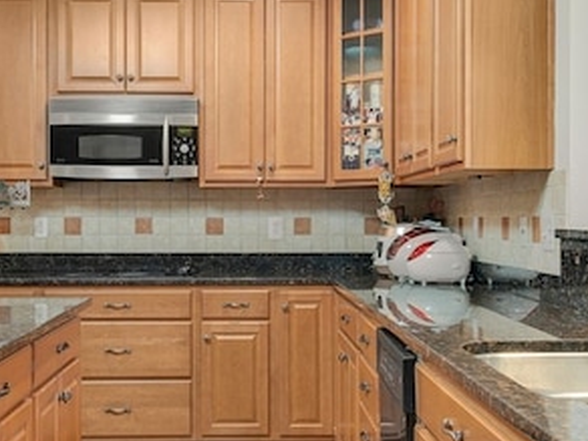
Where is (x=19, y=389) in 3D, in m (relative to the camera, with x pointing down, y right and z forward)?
(0.44, -0.72, 2.07)

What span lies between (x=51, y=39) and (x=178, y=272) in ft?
4.55

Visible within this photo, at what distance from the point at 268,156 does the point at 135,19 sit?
98 cm

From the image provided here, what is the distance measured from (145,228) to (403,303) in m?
2.09

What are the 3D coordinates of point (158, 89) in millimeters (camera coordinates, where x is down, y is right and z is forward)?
(-681, -708, 4130)

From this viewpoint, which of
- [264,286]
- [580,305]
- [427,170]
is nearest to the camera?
[580,305]

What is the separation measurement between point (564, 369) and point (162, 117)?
272 centimetres

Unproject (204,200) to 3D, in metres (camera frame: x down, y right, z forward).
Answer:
(-0.11, -0.50, 4.46)

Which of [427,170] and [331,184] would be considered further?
[331,184]

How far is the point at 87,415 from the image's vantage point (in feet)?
12.5

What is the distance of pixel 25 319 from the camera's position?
229cm

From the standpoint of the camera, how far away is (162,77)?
13.5 ft

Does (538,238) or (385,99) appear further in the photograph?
(385,99)

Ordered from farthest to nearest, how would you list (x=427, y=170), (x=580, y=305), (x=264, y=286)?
(x=264, y=286)
(x=427, y=170)
(x=580, y=305)

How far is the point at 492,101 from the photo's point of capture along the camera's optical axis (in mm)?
2697

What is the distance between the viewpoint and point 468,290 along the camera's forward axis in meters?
3.17

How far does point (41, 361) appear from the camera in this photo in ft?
7.51

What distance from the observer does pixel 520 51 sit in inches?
106

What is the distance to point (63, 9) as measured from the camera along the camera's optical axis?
13.3 ft

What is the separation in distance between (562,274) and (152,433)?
216cm

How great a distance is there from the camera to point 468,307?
2573 mm

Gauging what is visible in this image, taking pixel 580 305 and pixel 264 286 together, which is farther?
pixel 264 286

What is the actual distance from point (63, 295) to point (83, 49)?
1.27 m
